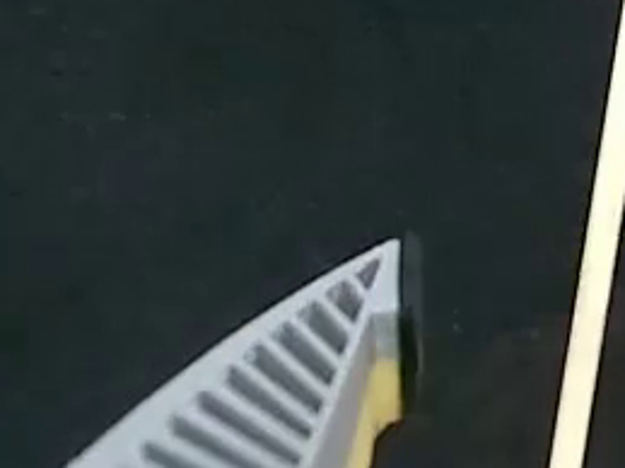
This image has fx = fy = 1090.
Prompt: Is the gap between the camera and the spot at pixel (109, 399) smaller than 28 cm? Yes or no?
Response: Yes.

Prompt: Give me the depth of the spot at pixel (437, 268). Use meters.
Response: Roughly 0.190 m.

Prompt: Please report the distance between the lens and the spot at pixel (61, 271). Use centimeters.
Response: Roughly 19.9 cm.

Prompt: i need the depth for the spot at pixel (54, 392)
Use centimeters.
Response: Roughly 20.4 cm.

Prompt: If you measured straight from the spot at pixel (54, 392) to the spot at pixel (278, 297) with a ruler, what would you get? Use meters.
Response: Roughly 0.042 m.

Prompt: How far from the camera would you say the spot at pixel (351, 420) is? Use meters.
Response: Roughly 0.112 m.

